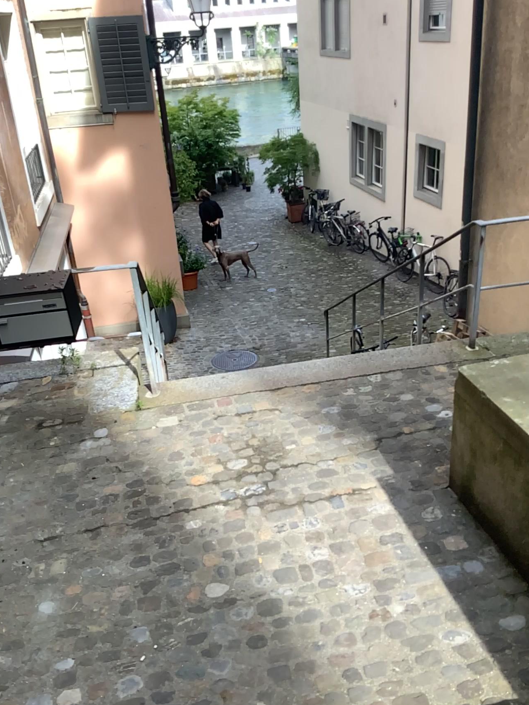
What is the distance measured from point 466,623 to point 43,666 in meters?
1.60

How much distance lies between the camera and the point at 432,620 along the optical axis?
2.52 meters

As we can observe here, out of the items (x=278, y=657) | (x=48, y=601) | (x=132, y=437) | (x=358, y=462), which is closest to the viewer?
(x=278, y=657)

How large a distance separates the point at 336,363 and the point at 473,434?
1.64m

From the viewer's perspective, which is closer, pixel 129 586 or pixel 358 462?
pixel 129 586

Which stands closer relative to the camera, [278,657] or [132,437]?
[278,657]

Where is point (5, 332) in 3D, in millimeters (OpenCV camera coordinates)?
(-1422, -110, 3611)

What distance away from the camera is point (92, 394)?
14.0 ft

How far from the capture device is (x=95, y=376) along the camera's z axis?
4.49 metres

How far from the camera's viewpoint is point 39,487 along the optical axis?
3.44 m

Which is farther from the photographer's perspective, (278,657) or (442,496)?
(442,496)

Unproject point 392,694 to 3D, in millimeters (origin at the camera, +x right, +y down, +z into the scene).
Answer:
(440, 1175, 2262)

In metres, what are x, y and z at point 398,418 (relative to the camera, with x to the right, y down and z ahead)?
(0.78, 0.39, 3.81)

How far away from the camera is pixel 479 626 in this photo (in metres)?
2.48

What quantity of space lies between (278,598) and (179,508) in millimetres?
759

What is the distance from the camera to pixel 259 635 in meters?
2.52

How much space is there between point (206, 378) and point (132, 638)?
2.05 m

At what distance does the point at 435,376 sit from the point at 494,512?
1.53 m

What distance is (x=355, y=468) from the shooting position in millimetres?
3411

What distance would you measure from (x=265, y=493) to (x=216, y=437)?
0.59 meters

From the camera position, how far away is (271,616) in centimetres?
260

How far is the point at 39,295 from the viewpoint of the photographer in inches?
140

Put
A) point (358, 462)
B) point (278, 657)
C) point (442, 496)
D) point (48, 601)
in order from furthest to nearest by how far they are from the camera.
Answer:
point (358, 462) > point (442, 496) > point (48, 601) > point (278, 657)
